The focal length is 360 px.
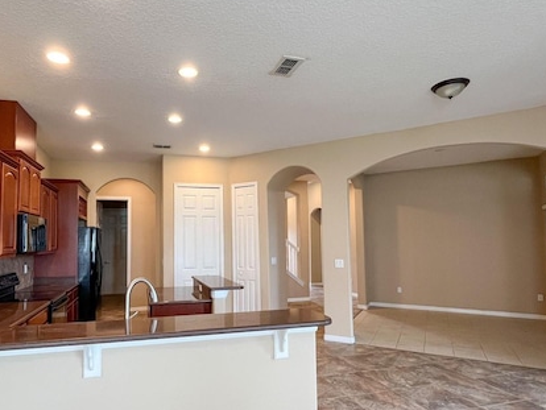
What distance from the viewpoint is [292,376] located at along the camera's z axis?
212 centimetres

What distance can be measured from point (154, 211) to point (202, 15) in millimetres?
5907

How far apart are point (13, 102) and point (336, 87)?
3.20m

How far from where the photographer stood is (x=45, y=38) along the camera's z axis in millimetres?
2439

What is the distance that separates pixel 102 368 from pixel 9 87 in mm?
2828

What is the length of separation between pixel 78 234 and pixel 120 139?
5.30 ft

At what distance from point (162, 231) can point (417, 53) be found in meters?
4.31

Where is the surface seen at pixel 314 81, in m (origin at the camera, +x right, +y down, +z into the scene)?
(0.35, -1.11, 3.46)

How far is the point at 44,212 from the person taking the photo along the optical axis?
430 cm

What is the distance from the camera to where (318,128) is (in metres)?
4.90

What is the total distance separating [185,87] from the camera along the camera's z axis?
341cm

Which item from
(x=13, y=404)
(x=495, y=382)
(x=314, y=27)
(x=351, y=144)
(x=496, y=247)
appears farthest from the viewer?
(x=496, y=247)

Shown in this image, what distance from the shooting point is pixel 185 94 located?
3557mm

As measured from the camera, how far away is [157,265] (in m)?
6.58

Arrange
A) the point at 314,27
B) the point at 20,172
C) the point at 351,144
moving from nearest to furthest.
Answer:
the point at 314,27 → the point at 20,172 → the point at 351,144

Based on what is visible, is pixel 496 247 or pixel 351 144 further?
pixel 496 247

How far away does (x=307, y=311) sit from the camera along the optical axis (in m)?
2.24

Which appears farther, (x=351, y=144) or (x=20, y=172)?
(x=351, y=144)

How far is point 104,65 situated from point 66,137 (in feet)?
7.84

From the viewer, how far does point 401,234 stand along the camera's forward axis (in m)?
8.06

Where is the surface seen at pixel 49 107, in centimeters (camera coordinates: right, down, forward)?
(-238, -103, 365)

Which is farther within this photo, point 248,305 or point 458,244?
point 458,244

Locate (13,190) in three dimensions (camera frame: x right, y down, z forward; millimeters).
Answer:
(-2438, -137, 3144)
